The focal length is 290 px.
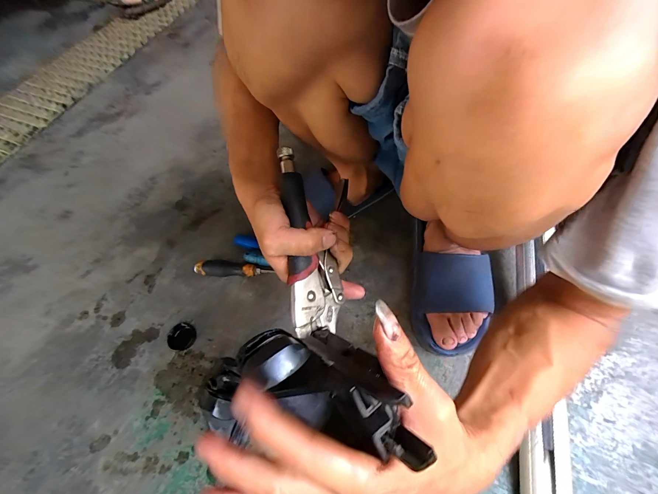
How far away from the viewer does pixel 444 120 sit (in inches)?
5.26

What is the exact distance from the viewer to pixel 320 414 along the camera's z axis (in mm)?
196

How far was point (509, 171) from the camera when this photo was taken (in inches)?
5.08

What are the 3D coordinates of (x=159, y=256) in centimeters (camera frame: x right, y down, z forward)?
(-34.8, 2.0, 59.2)

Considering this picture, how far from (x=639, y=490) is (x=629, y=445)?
0.159 feet

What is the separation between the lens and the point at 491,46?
0.116 m

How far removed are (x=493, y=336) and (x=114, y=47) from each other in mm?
1437

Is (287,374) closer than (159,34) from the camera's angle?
Yes

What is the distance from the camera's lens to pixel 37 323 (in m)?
0.537

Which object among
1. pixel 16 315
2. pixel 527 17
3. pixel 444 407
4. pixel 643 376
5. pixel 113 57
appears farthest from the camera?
pixel 113 57

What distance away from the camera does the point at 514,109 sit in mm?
114

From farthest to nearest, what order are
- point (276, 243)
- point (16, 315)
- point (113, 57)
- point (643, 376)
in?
point (113, 57), point (16, 315), point (643, 376), point (276, 243)

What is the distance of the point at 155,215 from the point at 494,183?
69.1 centimetres

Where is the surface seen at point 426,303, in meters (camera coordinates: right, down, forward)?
(0.155, 0.090, 0.459)

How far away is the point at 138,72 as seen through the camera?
928 millimetres

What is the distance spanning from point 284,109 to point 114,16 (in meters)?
1.329

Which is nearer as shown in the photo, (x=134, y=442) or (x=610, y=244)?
(x=610, y=244)

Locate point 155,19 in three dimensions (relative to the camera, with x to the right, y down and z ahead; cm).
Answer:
(-65.6, -85.8, 108.7)

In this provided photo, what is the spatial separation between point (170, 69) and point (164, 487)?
1086 mm

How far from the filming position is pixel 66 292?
0.562m

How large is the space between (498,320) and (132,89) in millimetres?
1130

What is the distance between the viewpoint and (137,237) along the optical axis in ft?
2.029
